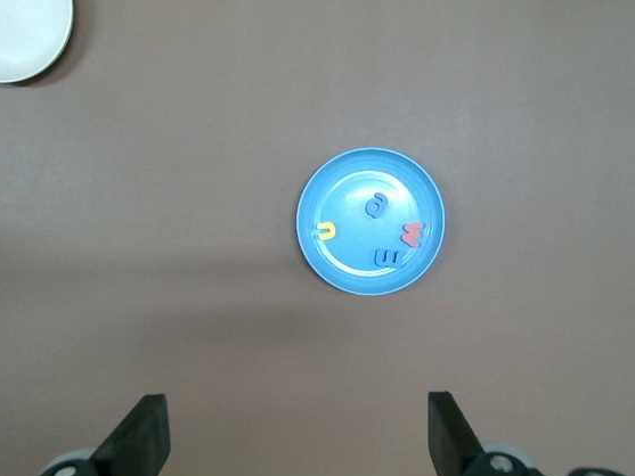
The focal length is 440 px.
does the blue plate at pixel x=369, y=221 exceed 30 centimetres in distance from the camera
Yep.

